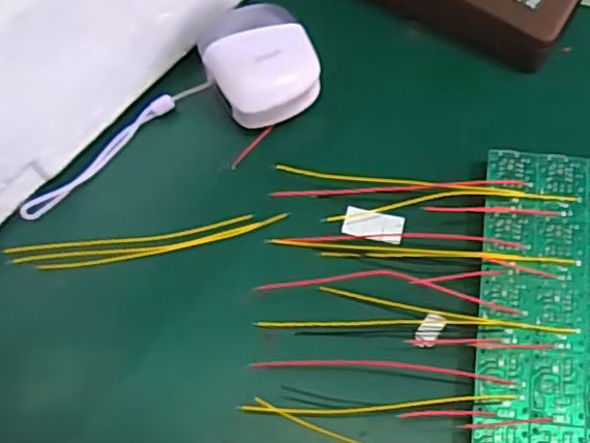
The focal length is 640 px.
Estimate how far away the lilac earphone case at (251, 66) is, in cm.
33.7
